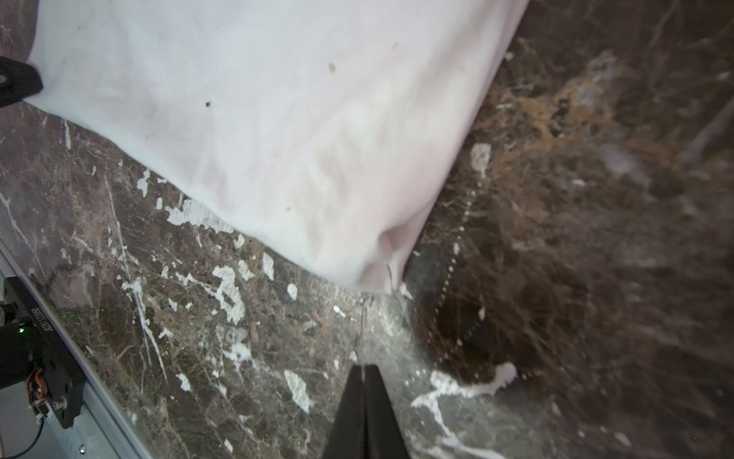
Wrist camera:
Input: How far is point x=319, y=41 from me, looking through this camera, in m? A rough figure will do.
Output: It's about 0.11 m away.
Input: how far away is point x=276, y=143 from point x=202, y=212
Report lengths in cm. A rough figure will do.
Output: It's about 8 cm.
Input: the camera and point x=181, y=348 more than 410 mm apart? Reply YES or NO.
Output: NO
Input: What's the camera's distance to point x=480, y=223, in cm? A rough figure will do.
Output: 10 cm.
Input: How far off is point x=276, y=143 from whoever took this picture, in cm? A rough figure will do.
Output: Estimated at 13 cm.
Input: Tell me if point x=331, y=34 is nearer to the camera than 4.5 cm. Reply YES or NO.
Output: NO
